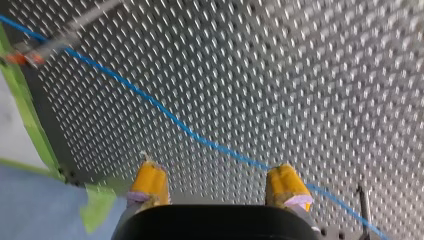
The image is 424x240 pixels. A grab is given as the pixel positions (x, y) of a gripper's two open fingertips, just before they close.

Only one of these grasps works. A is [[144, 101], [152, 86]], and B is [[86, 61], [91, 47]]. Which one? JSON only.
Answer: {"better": "A", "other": "off_balance"}

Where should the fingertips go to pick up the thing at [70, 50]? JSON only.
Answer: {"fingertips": [[140, 97], [147, 85]]}

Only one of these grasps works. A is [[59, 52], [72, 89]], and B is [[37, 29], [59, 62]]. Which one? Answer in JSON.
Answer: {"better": "B", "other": "finger_hits_object"}

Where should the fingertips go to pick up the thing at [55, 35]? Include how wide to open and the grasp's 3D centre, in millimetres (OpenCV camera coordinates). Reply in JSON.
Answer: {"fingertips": [[33, 25], [54, 65]], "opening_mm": 37, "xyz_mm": [-146, -71, 262]}

